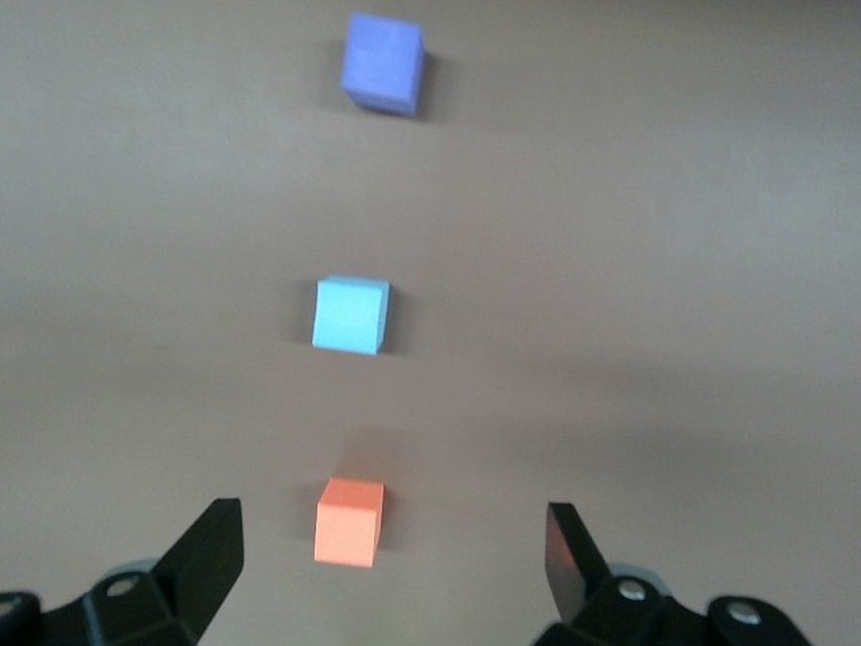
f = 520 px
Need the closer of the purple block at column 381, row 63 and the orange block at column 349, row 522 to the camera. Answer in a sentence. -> Between the purple block at column 381, row 63 and the orange block at column 349, row 522, the lens is nearest to the purple block.
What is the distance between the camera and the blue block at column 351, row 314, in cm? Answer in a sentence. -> Relative to the camera, the blue block at column 351, row 314 sits at a depth of 46.4 cm.
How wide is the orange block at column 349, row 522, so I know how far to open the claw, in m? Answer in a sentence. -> The estimated width of the orange block at column 349, row 522 is 0.065 m.
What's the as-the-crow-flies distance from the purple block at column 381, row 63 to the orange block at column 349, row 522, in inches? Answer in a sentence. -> Taking depth into account, the purple block at column 381, row 63 and the orange block at column 349, row 522 are 16.8 in apart.
